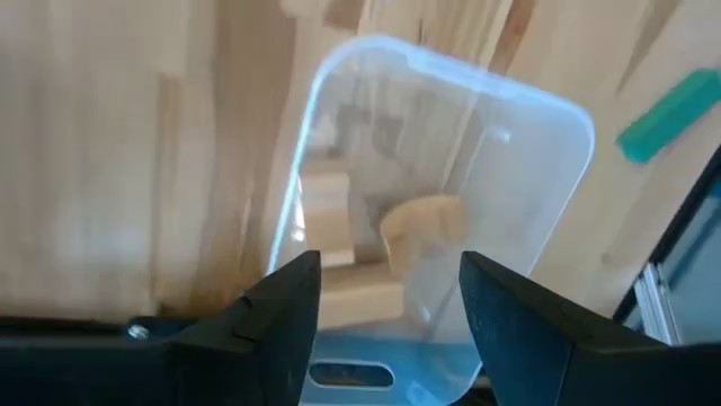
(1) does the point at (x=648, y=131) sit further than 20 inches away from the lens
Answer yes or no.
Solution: No.
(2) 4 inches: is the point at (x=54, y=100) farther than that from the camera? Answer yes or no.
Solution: Yes.
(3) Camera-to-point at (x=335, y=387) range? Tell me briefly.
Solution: About 9.1 inches.
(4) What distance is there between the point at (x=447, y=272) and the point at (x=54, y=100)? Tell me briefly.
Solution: Somewhere around 10.9 inches.
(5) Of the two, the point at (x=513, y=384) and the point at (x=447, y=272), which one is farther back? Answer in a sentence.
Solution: The point at (x=447, y=272) is further away.
